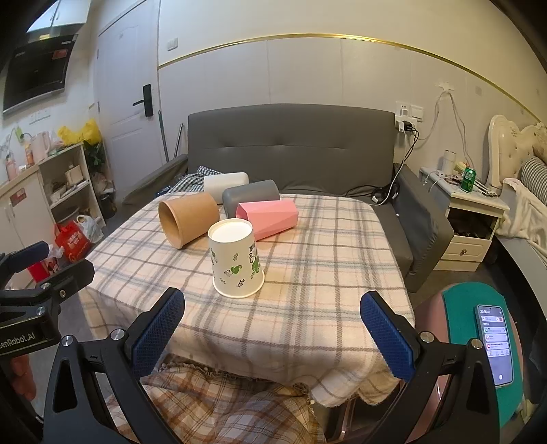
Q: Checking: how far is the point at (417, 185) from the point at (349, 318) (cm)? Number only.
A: 80.9
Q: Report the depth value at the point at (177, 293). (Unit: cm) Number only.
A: 9.5
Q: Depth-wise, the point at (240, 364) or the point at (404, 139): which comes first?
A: point at (240, 364)
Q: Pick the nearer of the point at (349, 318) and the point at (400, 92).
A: point at (349, 318)
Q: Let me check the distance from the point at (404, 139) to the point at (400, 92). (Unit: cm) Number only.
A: 27.5
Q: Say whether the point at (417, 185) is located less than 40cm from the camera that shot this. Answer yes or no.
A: No
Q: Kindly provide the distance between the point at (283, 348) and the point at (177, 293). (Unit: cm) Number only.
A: 15.2
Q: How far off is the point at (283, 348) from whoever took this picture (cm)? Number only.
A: 19.9
